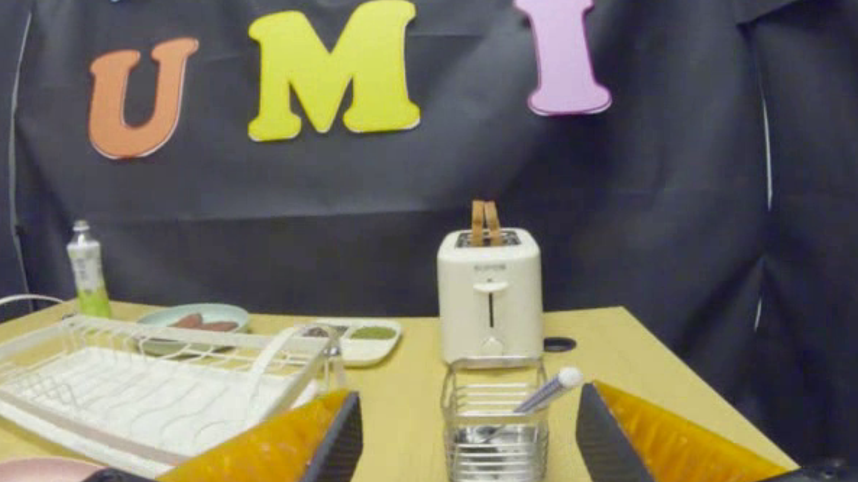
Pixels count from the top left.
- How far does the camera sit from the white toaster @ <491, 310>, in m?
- Estimated at 0.517m.
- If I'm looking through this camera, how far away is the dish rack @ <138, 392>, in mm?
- I'd say 366mm.
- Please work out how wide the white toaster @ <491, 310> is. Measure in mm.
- About 116mm, judging by the image.
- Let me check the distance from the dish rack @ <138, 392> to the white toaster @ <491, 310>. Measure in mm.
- Approximately 419mm.
